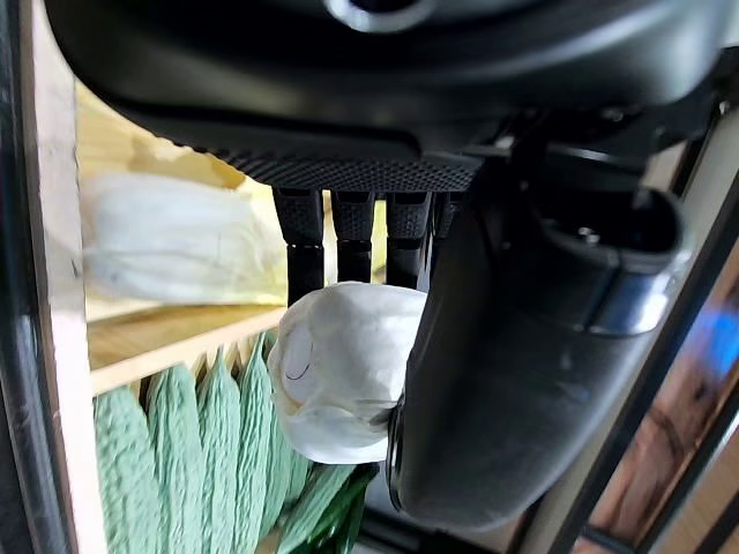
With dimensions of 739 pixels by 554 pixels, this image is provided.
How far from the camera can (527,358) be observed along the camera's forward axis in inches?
1.90

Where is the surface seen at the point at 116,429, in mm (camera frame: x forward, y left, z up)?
(208, 162, -84)

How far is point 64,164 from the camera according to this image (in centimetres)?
14.6

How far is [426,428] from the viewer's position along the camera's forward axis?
64 mm

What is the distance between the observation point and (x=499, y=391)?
5.2cm

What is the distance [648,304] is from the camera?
1.72 inches

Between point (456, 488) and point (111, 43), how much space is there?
87 millimetres

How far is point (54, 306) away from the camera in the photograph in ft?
0.516

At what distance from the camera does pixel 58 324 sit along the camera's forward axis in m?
0.161

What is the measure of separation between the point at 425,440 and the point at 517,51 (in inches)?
2.40

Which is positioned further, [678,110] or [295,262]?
[295,262]

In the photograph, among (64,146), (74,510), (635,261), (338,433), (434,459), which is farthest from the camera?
(74,510)

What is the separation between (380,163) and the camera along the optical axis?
0.075 m

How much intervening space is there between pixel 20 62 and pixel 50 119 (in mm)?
21

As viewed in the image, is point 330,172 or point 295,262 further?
point 295,262

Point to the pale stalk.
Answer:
[342, 371]

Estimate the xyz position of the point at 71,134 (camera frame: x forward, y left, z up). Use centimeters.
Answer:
(14.4, 13.1, 6.5)

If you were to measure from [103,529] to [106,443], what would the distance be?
0.188 ft
